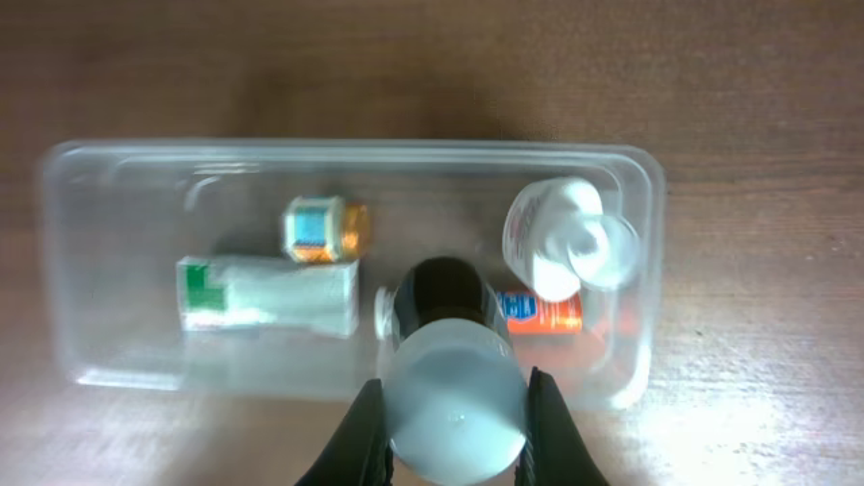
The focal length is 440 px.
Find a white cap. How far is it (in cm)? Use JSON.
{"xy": [454, 384], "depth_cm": 7.9}
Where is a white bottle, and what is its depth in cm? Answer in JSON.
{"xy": [571, 245], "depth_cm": 18.3}
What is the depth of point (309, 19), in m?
0.308
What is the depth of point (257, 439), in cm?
35.0
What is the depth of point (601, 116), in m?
0.301
